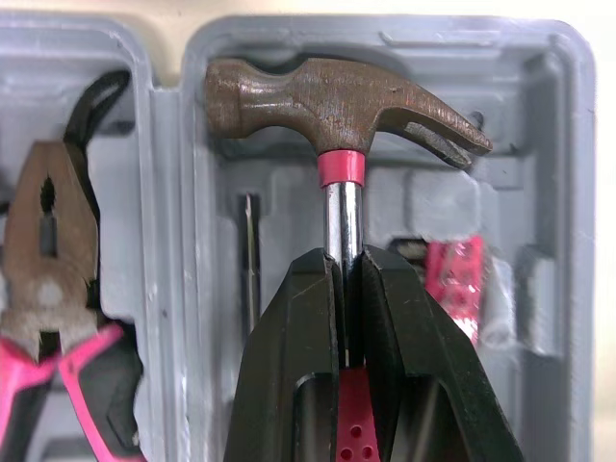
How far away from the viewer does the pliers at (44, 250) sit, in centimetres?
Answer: 10.4 cm
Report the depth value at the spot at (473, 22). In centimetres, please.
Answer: 10.3 cm
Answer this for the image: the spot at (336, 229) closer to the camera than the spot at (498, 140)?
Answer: yes
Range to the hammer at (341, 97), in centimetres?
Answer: 9.5 cm
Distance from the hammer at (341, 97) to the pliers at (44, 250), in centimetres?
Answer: 9.1 cm
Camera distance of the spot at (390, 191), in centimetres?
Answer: 10.8 cm
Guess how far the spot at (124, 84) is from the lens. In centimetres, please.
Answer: 10.8 cm
